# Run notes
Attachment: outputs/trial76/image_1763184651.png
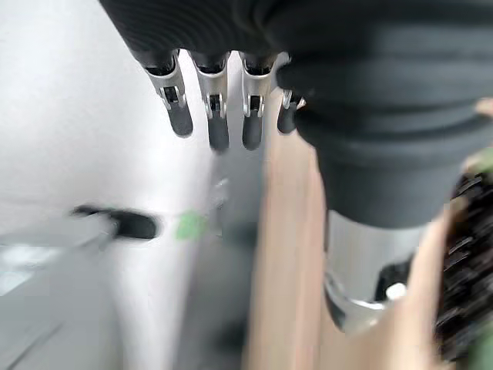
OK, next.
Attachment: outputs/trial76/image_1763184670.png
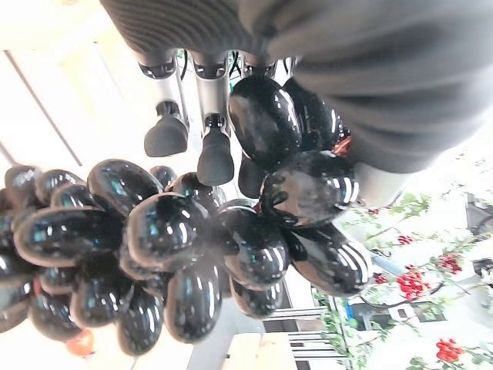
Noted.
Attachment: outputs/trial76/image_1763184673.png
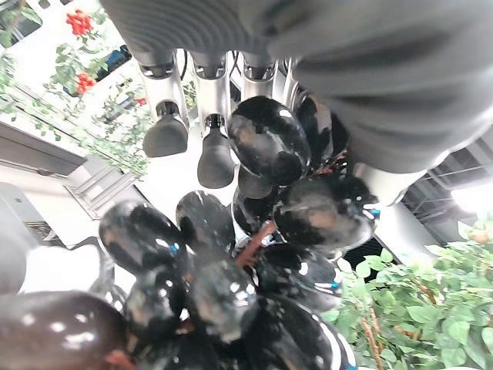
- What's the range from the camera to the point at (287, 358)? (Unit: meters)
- Close to 0.064 meters.
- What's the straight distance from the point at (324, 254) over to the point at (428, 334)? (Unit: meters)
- Around 0.639 meters, point to point.
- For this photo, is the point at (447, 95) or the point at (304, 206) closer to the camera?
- Pretty sure it's the point at (447, 95).
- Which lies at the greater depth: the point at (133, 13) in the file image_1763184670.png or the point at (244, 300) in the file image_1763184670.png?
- The point at (244, 300) in the file image_1763184670.png is the more distant one.
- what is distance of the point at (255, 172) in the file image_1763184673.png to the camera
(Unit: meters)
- 0.080 meters.
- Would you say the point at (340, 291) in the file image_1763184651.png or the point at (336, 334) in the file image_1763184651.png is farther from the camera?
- I think the point at (336, 334) in the file image_1763184651.png.
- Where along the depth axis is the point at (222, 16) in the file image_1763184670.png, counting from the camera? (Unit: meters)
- It's about 0.061 meters away.
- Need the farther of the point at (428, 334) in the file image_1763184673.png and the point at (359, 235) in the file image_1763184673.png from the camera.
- The point at (428, 334) in the file image_1763184673.png is further.
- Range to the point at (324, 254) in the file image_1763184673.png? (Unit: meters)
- The point at (324, 254) in the file image_1763184673.png sits about 0.088 meters away.
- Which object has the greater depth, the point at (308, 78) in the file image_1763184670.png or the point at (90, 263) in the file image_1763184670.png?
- That's the point at (90, 263) in the file image_1763184670.png.
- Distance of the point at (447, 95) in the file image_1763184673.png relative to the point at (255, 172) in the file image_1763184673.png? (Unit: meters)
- Somewhere around 0.051 meters.
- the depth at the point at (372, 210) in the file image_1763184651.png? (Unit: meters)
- 0.062 meters, roughly.
